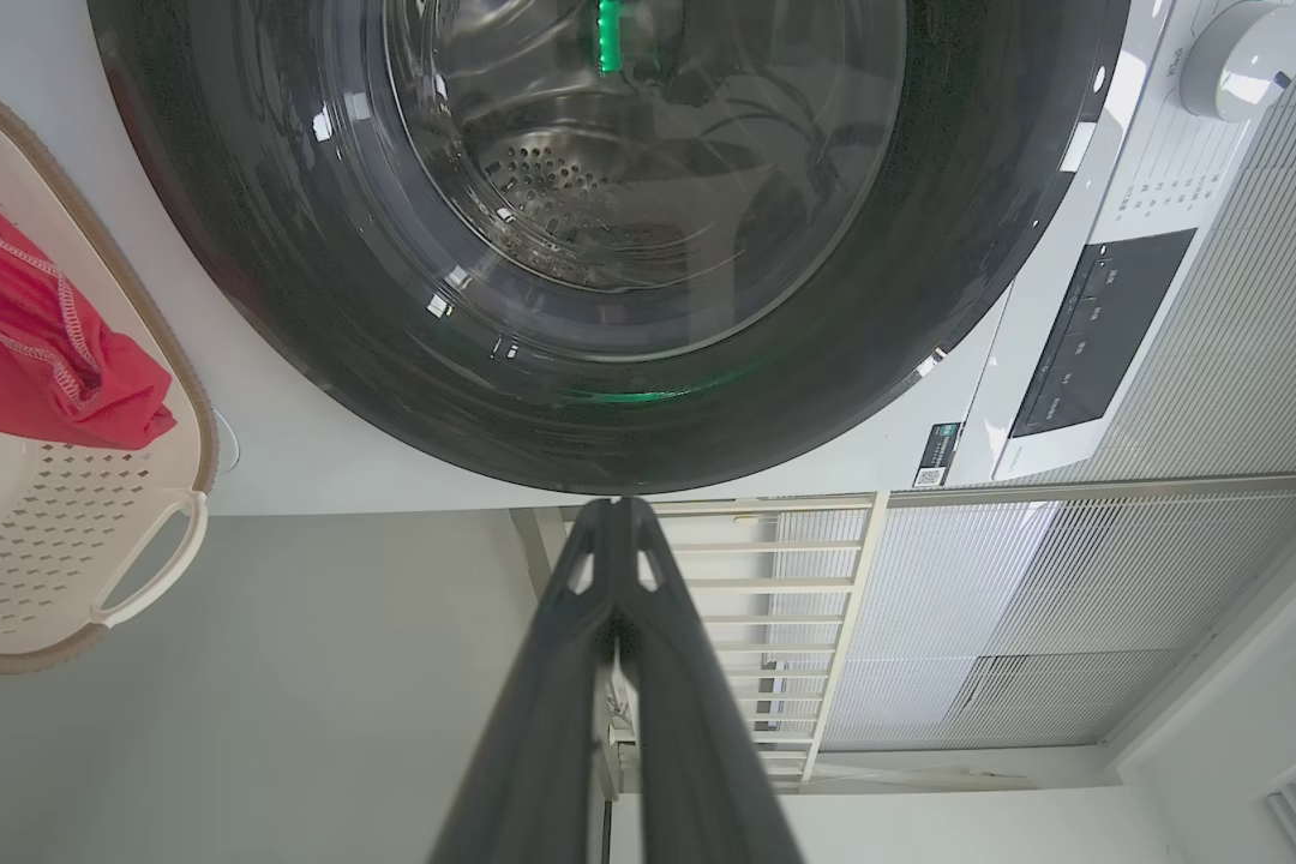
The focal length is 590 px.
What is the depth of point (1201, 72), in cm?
28.6
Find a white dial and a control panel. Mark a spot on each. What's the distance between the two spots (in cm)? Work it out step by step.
White dial: pixel (1228, 54), depth ≈ 27.9 cm
Control panel: pixel (1095, 336), depth ≈ 36.5 cm
Gap across the image ≈ 13.1 cm
Depth gap = 36.5 - 27.9 = 8.6 cm
Distance = √(gap across the image² + depth gap²) = √(13.1² + 8.6²) = 15.7 cm
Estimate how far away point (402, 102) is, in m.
0.350
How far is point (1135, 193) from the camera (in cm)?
31.9
